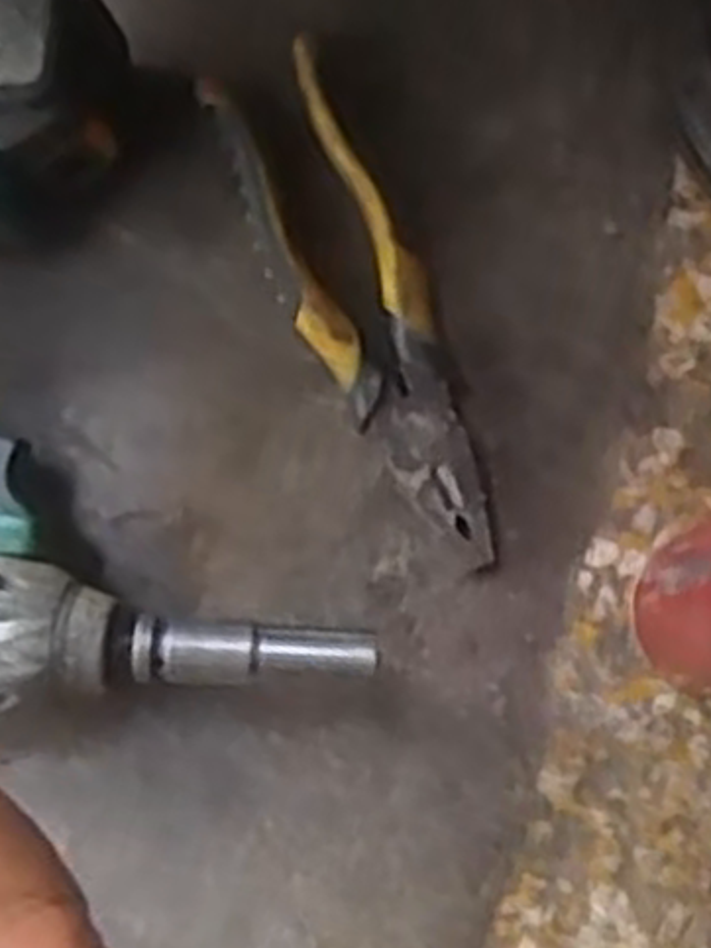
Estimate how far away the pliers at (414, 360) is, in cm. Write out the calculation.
Edges: (220, 86), (467, 573)
Real size across the view ~ 19.2 cm
Size in the image = sqrt((467 - 220)**2 + (573 - 86)**2) = 546 px
Focal length ~ 1470 px
Depth = focal length * real size / size in the image = 1470 * 19.2 / 546 = 51.7 cm
